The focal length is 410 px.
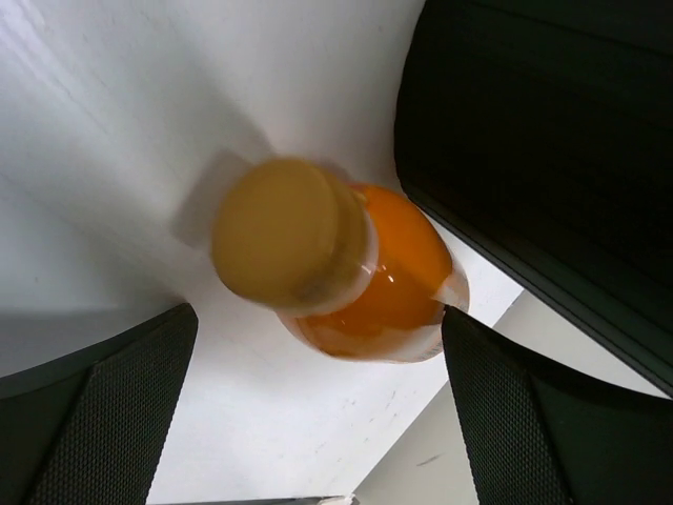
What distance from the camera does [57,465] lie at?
7.6 centimetres

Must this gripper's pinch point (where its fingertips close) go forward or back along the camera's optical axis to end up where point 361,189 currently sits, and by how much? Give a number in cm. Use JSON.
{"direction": "back", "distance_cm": 2.0}

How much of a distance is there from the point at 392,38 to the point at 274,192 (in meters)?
0.076

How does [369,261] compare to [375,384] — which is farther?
[375,384]

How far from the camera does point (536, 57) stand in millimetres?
120

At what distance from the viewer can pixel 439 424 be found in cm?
69.4

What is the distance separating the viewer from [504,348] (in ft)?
0.318

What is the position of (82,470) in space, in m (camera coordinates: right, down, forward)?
(-0.052, 0.043, 0.083)

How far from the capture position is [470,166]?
0.491 ft

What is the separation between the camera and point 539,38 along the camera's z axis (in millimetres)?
118

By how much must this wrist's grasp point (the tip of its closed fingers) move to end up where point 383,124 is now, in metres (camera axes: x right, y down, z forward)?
(0.025, -0.070, 0.014)

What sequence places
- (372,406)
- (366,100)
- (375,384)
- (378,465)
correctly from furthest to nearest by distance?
(378,465) → (372,406) → (375,384) → (366,100)

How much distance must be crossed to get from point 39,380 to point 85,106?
5.6cm

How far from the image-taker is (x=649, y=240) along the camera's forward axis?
0.111 metres

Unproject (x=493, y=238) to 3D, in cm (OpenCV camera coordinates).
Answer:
(6.3, -0.8, 16.5)

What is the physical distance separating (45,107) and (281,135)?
0.064 meters

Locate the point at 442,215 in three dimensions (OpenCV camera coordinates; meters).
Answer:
(0.048, -0.020, 0.189)

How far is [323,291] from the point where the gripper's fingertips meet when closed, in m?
0.044

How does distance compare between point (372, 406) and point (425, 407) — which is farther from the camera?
point (425, 407)

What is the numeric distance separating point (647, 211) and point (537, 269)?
0.049 meters

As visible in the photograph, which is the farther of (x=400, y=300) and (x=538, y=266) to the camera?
(x=538, y=266)

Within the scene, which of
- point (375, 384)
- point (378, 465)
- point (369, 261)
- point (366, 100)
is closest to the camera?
point (369, 261)

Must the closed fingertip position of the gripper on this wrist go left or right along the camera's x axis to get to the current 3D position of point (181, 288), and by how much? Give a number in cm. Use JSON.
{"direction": "left", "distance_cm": 4.6}

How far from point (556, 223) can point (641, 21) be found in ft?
0.186

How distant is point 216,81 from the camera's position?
10.5 centimetres

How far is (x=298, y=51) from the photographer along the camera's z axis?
116 millimetres

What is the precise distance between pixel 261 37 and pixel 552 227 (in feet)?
0.347
